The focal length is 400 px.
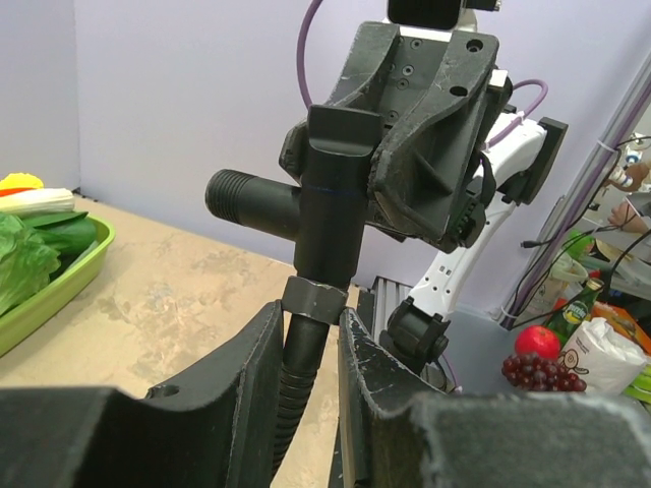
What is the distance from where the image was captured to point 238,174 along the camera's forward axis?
5.96 inches

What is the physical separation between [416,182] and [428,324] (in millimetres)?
434

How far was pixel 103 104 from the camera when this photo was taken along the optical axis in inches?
33.19

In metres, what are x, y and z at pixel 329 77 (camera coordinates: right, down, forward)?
(-0.006, -0.319, 0.743)

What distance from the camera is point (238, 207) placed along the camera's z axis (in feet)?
0.48

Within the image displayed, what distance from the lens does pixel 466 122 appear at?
0.18 metres

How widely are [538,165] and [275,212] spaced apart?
451mm

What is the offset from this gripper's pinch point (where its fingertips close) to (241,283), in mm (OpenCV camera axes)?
(-168, 46, 625)

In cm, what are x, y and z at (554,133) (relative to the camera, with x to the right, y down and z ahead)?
(26.0, -13.3, 45.9)

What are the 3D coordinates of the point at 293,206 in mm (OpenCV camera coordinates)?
(-13, -14, 137)

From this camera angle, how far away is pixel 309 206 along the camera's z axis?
0.424 feet

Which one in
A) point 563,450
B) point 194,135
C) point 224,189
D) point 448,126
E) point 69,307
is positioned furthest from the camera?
point 194,135

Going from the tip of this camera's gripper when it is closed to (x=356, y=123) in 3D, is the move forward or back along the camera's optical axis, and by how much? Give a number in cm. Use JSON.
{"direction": "back", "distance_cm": 2.6}

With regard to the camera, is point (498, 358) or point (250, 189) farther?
point (498, 358)

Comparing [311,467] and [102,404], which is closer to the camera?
[102,404]

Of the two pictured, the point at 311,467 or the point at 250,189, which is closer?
the point at 250,189

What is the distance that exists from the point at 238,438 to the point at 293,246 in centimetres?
84.3

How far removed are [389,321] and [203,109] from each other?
1.863 ft

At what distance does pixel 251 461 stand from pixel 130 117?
926mm

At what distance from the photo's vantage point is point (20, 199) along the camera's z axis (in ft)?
1.92

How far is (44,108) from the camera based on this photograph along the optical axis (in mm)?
770

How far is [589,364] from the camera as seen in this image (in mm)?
695

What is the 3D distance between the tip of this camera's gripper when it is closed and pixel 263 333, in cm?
4.0

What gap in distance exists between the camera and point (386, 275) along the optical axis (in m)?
0.92

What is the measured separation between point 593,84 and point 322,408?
0.70m

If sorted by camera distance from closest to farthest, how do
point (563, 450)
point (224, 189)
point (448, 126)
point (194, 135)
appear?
1. point (563, 450)
2. point (224, 189)
3. point (448, 126)
4. point (194, 135)

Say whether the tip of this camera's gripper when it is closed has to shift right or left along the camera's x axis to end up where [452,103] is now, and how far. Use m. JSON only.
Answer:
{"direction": "right", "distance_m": 0.058}
